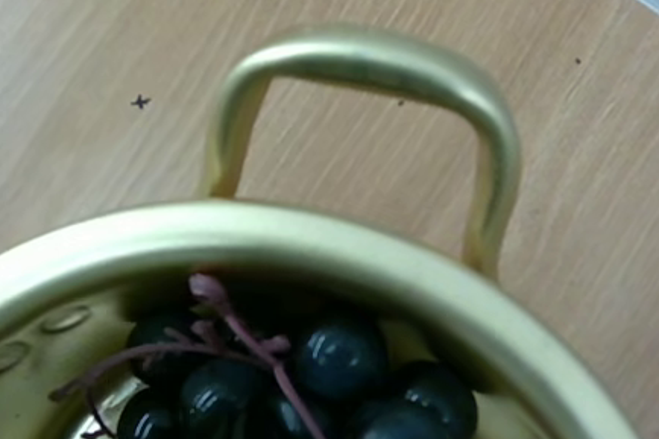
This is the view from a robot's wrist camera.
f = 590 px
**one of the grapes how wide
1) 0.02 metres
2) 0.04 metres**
1

